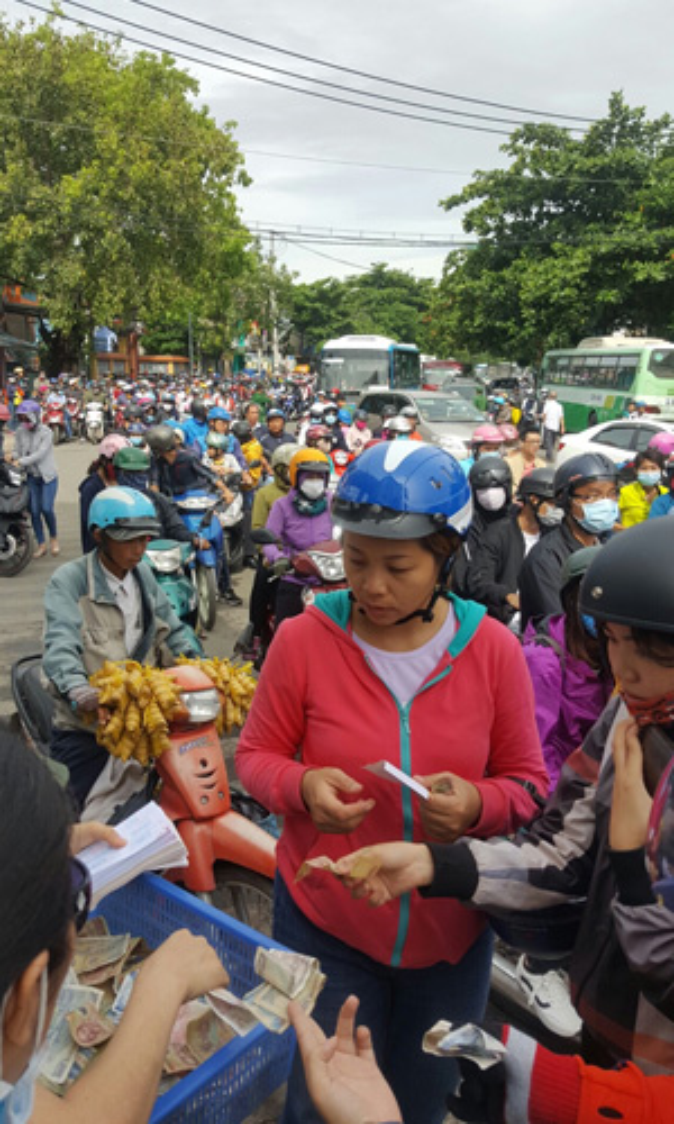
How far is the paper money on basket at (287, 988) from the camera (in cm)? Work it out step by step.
Endpoints: (295, 952), (272, 1032)
Actual size ≈ 16.2 cm
Size in the image = √((295 − 272)² + (1032 − 952)²) = 83 px
Focal length ≈ 850 px
Distance from the camera = focal length × actual size ÷ size in the image = 850 × 16.2 ÷ 83 = 165.9 cm
